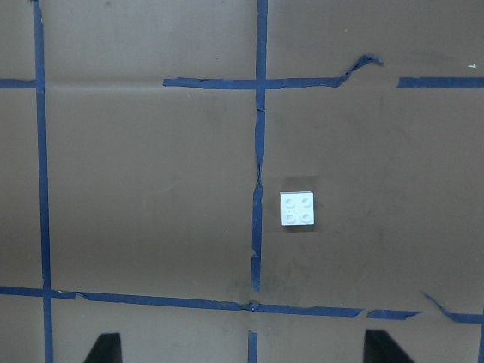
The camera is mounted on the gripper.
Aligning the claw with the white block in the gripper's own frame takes 7.3 centimeters to the right and 2.5 centimeters up.
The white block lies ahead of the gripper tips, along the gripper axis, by 24.4 centimeters.
